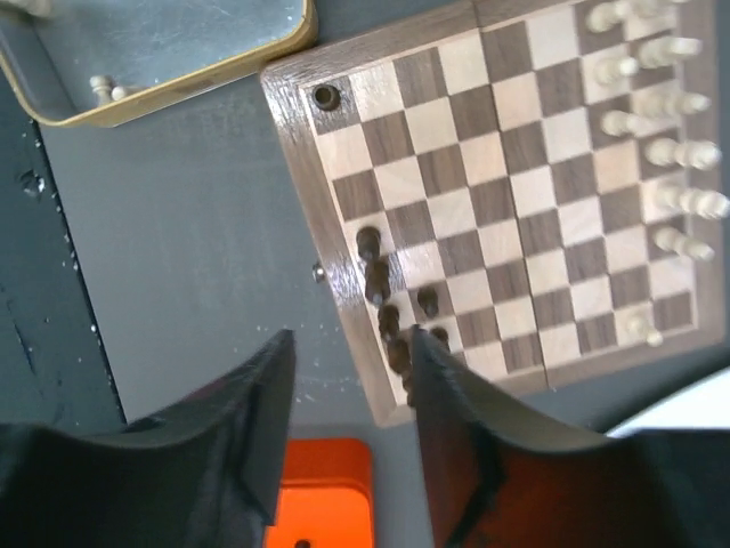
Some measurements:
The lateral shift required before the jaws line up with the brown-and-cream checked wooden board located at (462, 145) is 7.0 cm right.
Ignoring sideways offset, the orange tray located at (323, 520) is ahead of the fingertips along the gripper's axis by 1.7 cm.
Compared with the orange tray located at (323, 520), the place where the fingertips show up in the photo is higher.
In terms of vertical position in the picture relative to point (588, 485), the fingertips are further up.
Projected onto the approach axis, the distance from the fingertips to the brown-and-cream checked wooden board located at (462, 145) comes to 18.0 cm.
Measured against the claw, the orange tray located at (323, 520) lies left.
